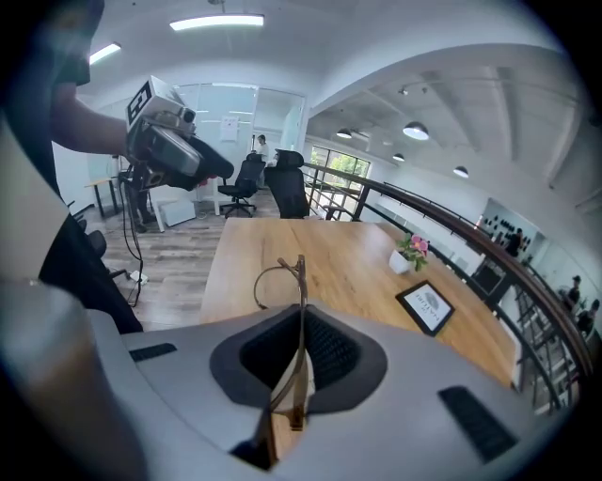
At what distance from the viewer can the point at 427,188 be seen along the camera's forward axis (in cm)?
411.2

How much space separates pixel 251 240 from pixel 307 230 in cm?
23.2

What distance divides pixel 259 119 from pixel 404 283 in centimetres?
415.3

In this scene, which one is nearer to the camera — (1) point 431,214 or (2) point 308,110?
(1) point 431,214

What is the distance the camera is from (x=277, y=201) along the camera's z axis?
1194 millimetres

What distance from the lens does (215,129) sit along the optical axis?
79.63 inches

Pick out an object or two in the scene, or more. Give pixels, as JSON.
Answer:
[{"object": "glasses", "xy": [283, 271]}]

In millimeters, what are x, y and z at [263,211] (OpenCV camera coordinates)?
(-763, -506, 2704)

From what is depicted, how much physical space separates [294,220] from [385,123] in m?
5.824

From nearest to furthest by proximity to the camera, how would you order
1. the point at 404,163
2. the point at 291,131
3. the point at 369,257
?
1. the point at 369,257
2. the point at 291,131
3. the point at 404,163

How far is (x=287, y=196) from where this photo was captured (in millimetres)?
1256

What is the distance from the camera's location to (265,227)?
0.547 meters

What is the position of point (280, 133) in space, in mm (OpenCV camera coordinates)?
(-599, -2825, 3338)

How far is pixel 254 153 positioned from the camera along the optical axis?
2.316m

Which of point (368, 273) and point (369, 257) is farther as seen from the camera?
point (369, 257)

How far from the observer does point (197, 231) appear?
1.710 m

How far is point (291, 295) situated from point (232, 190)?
226.8 centimetres

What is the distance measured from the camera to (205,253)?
55.39 inches
